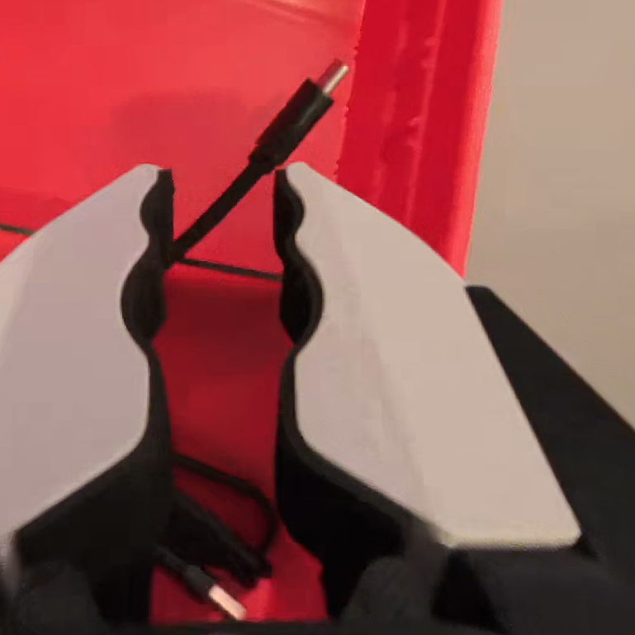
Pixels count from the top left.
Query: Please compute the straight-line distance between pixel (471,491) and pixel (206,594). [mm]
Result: 185
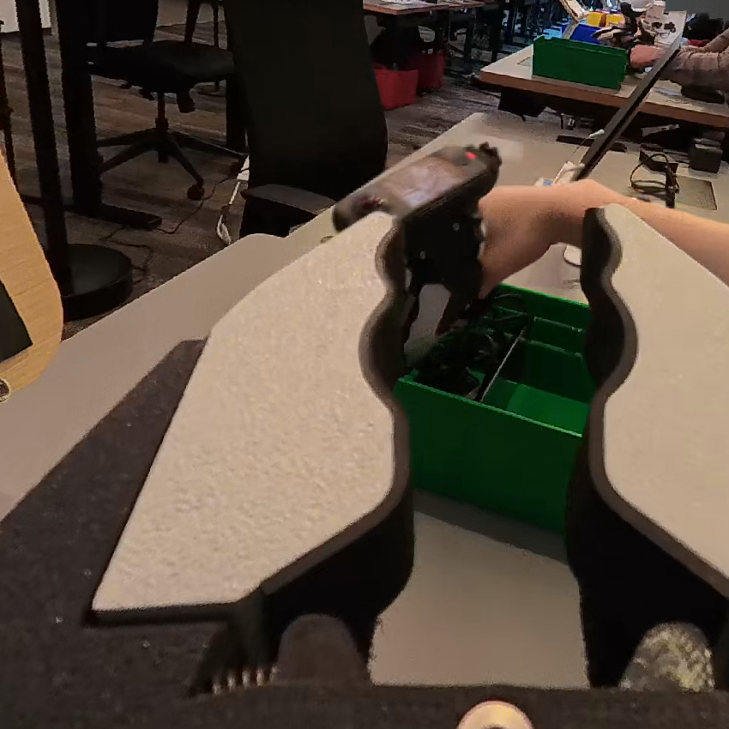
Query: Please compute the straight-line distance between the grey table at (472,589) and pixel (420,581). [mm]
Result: 36
